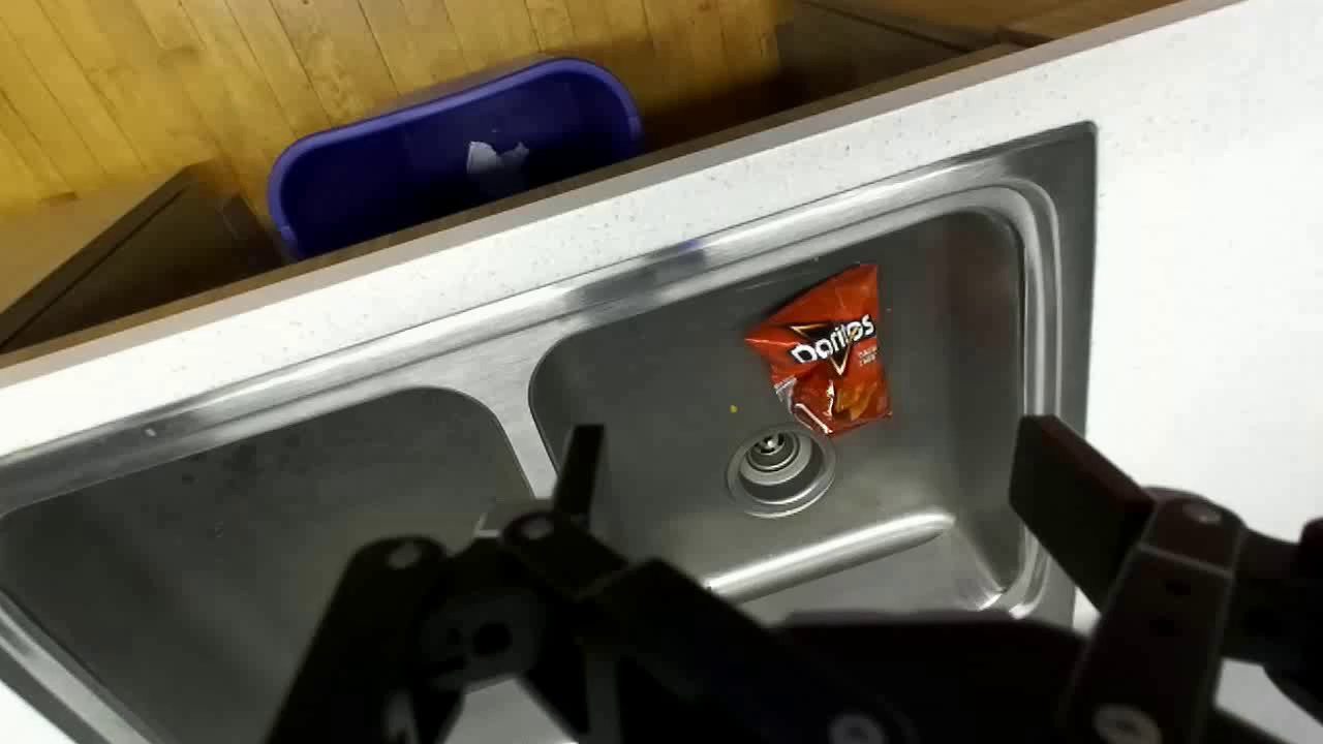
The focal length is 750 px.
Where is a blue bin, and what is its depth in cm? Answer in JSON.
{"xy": [435, 166], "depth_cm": 106.3}
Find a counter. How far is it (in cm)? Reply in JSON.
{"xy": [1209, 341], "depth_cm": 58.8}
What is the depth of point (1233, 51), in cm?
46.9
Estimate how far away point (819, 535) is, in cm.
80.3
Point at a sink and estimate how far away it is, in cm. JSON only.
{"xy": [518, 417], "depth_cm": 51.8}
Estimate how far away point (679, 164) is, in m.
0.463
